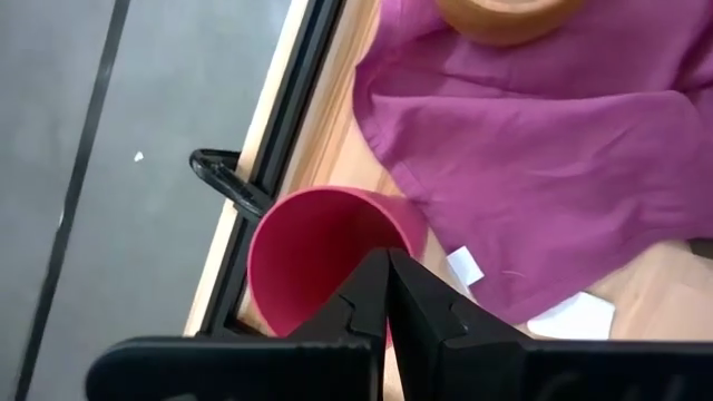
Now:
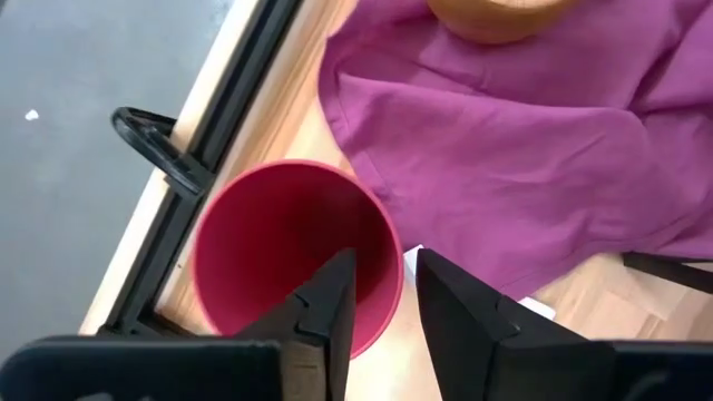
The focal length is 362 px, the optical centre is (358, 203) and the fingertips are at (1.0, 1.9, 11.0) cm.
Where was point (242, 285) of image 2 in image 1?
[295, 293]
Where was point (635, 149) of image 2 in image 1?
[678, 130]
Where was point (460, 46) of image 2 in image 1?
[482, 51]
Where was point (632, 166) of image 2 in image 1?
[677, 148]
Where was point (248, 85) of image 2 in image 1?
[295, 115]
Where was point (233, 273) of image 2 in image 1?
[286, 283]
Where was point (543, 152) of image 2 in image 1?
[577, 144]
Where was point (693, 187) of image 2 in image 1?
out of view
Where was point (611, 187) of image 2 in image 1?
[657, 172]
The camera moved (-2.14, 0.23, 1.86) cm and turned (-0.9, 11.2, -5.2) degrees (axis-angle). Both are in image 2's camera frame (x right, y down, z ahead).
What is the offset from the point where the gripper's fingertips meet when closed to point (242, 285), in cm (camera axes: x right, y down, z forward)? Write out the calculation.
Same point in image 1: (295, 293)
Lens distortion: small
Corrected for the turn = (295, 293) rotated by (0.9, -11.2, 5.2) degrees = (211, 282)
Parallax in x = 211 - 242 = -31 px
Pixels from centre = 211 - 358 = -147 px
Depth = (focal length * move right - pixels from centre * move ahead) / parallax = (362 * (-2.14) - (-147) * 1.86) / (-31) = (-774.68 - (-273.42)) / (-31) = -501.26 / (-31) = 16.2 cm
Right of the camera = (x - centre x) * depth / focal length = (242 - 358) * 16.2 / 362 = -5.2 cm
Down from the camera = (y - centre y) * depth / focal length = (285 - 203) * 16.2 / 362 = 3.7 cm
From the fingertips = (right, down, depth) - fingertips = (-5.2, 3.7, 16.2) - (1.0, 1.9, 11.0) = (-6.2, 1.8, 5.2) cm
If I closed now, would that point be between the fingertips? no
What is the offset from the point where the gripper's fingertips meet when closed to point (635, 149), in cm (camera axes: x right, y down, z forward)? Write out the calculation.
Same point in image 1: (678, 130)
Lens distortion: small
Corrected for the turn = (678, 130) rotated by (0.9, -11.2, 5.2) degrees = (575, 157)
Parallax in x = 575 - 635 = -60 px
Pixels from centre = 575 - 358 = 217 px
Depth = (focal length * move right - pixels from centre * move ahead) / parallax = (362 * (-2.14) - 217 * 1.86) / (-60) = (-774.68 - 403.62) / (-60) = -1178.3 / (-60) = 19.6 cm
Right of the camera ~ 15.2 cm
Down from the camera ~ -3.0 cm
From the fingertips = (right, down, depth) - fingertips = (15.2, -3.0, 19.6) - (1.0, 1.9, 11.0) = (14.2, -4.9, 8.6) cm
If I closed now, would that point be between the fingertips? no
